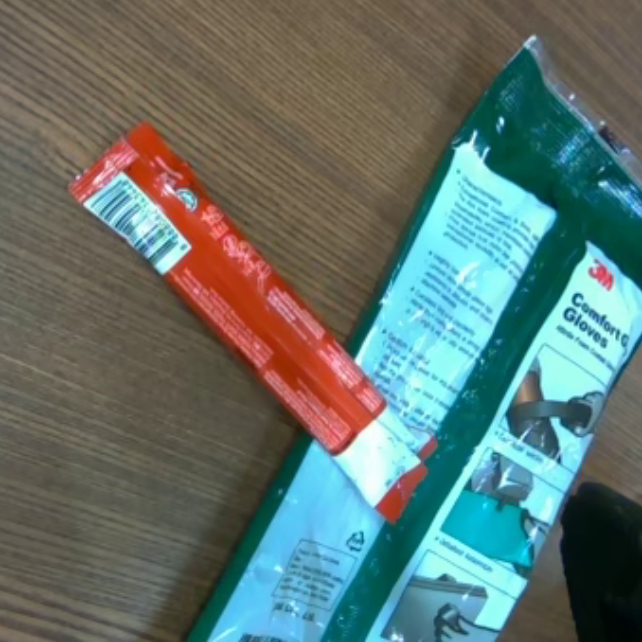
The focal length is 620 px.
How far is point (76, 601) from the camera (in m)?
0.20
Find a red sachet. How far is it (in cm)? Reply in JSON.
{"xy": [249, 311], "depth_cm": 20.1}
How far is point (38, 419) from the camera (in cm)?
19.3
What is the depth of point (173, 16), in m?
0.20
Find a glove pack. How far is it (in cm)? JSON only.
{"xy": [495, 436], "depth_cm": 23.9}
